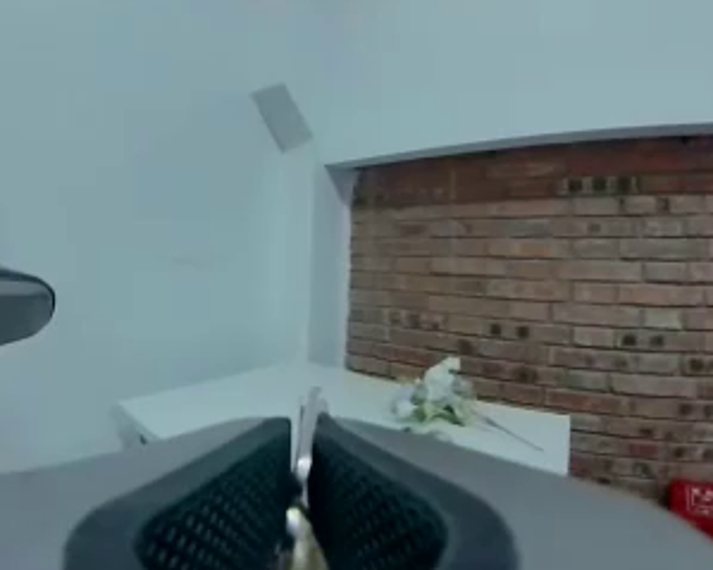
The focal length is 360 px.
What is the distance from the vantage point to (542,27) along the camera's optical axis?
0.794 m

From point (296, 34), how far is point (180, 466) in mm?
1299

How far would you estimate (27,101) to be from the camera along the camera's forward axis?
1.626ft

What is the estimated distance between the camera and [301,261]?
45.33 inches

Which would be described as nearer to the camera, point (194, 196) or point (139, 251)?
point (139, 251)

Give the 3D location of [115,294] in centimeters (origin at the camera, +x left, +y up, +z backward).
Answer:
(56.1, -3.4, -72.8)

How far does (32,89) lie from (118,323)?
573 millimetres

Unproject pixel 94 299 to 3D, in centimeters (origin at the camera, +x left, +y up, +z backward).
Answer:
(58.9, -4.6, -68.3)

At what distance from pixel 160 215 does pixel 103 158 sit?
20.6cm

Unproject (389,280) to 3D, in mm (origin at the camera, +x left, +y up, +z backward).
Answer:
(-114, 15, -1230)

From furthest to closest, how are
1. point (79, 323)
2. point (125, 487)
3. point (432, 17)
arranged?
point (432, 17), point (79, 323), point (125, 487)

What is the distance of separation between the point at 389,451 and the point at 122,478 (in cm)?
6.2

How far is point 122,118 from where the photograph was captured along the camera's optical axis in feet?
2.279

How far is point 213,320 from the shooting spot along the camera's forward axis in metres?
0.987

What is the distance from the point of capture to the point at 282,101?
1.030 m

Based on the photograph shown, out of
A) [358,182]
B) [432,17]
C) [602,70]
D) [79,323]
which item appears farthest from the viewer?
[358,182]

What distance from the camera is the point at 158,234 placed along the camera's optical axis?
816 millimetres

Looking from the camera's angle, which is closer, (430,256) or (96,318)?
(96,318)

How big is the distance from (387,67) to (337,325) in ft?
2.902

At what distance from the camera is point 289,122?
3.580 ft

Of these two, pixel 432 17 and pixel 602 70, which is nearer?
pixel 602 70

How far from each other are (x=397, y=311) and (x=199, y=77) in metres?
0.969

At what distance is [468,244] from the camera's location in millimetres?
1097
